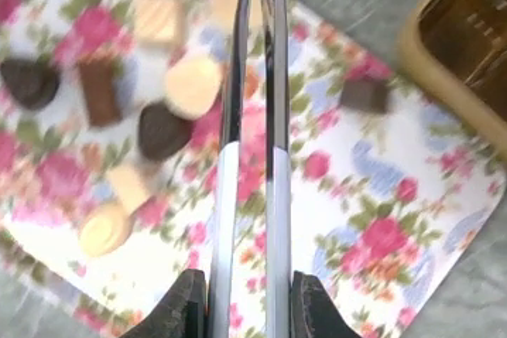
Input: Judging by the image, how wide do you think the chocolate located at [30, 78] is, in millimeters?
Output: 29 mm
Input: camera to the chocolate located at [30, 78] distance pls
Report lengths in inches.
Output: 13.3 in
